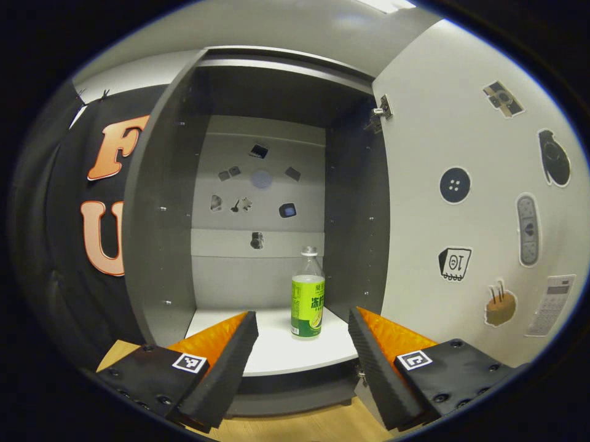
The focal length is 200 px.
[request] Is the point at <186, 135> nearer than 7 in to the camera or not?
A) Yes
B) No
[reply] B)
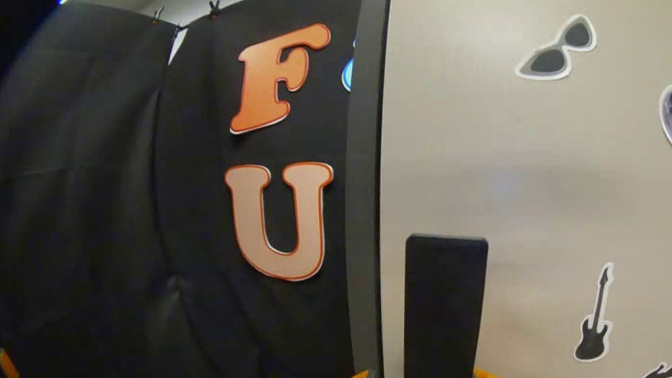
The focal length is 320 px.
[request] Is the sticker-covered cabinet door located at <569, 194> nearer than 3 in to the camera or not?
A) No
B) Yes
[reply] A)
